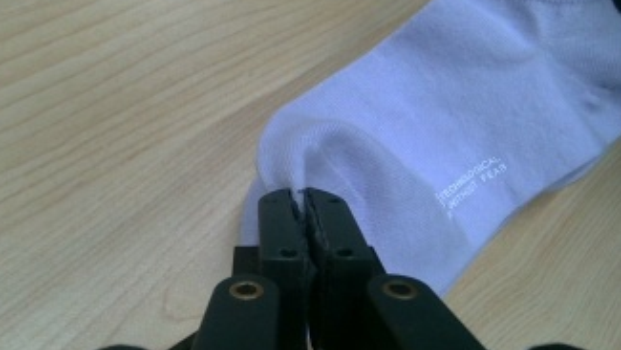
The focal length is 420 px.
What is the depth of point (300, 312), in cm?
7.7
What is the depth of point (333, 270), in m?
0.073
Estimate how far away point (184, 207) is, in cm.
15.6
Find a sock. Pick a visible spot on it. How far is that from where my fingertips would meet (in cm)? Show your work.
Where the fingertips would meet: at (291, 228), depth ~ 11.4 cm
Sock: at (471, 117), depth ~ 15.8 cm
Forward = object depth - fingertip depth = 15.8 - 11.4 = 4.4 cm
Right of the fingertips ~ 7.3 cm
Down from the fingertips ~ -3.9 cm
Straight-line distance = sqrt(forward**2 + right**2 + down**2) = sqrt(4.4**2 + 7.3**2 + (-3.9)**2) = 9.4 cm
